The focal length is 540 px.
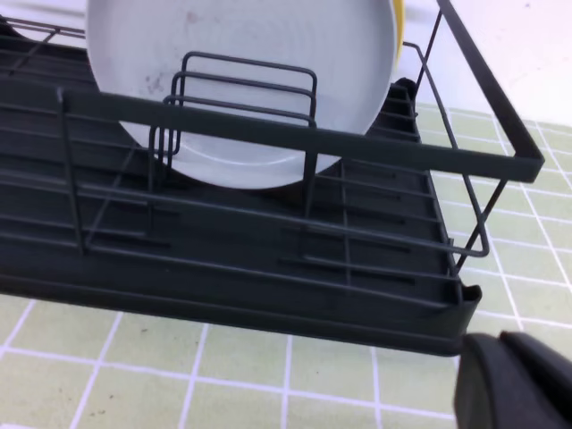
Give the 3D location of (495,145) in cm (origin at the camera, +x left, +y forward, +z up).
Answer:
(-21.5, 53.7, 8.4)

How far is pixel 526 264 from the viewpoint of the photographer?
1.322 ft

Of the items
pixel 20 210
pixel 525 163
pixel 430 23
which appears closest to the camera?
pixel 525 163

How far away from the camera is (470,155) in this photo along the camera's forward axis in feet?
0.79

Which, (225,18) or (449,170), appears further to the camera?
(225,18)

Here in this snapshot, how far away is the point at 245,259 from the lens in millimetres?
346

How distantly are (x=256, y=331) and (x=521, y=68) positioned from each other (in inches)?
16.13

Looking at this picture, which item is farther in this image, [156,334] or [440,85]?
[440,85]

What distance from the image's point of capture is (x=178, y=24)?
361 millimetres

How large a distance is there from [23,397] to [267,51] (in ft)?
0.84

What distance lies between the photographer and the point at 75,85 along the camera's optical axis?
1.546 ft

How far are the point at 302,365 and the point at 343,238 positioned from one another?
0.10 metres

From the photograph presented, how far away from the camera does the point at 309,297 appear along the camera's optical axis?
0.33m

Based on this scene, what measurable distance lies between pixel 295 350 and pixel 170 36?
22.1 cm

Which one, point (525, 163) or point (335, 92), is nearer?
point (525, 163)

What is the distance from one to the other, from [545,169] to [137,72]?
0.38 metres

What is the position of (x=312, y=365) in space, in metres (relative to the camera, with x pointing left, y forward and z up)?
(-0.020, 0.306, -0.076)

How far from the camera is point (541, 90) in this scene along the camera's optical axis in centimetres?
56.4

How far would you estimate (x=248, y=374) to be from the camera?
296 millimetres

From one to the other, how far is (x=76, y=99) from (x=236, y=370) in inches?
6.26

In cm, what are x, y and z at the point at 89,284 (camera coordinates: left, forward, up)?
(10.6, 31.1, -3.1)

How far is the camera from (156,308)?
1.042ft

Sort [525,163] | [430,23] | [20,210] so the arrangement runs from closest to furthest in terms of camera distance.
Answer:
[525,163] < [20,210] < [430,23]
